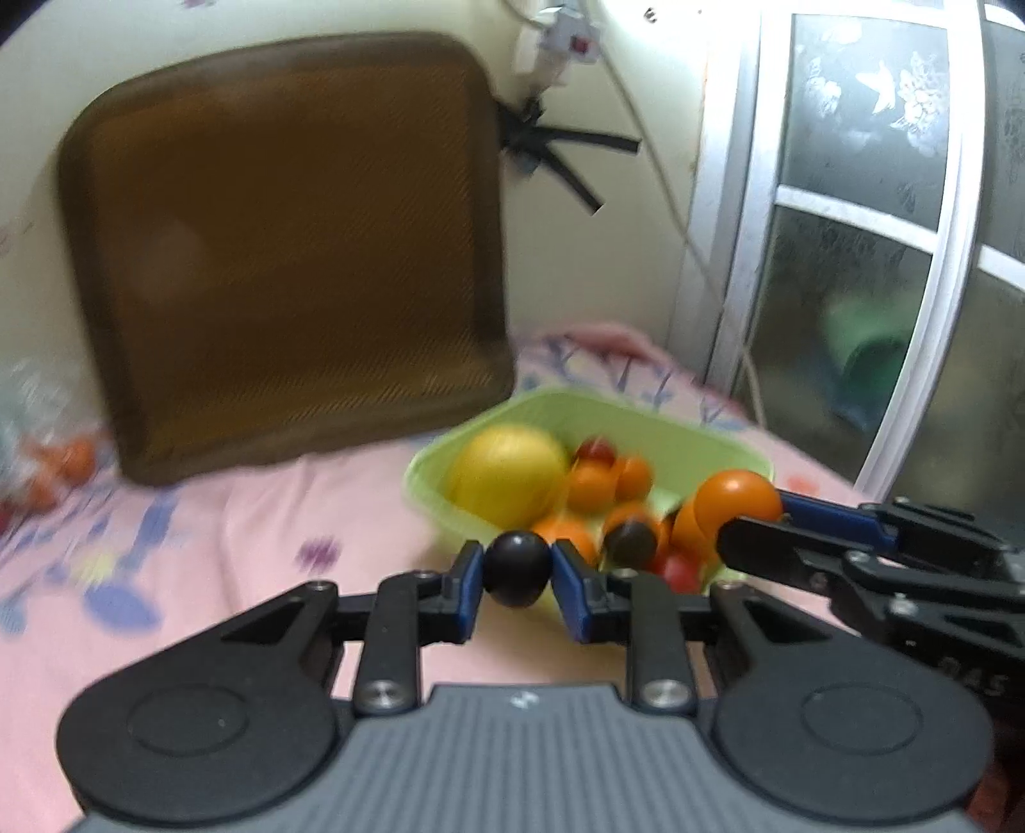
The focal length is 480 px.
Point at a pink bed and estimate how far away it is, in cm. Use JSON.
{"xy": [255, 512], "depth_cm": 25.4}
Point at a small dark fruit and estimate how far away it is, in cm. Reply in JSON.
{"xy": [519, 569], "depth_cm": 13.9}
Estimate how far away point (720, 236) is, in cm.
51.2
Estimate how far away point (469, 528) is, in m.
0.198
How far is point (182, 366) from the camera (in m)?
0.311
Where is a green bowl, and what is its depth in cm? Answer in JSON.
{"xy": [427, 478], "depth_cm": 23.7}
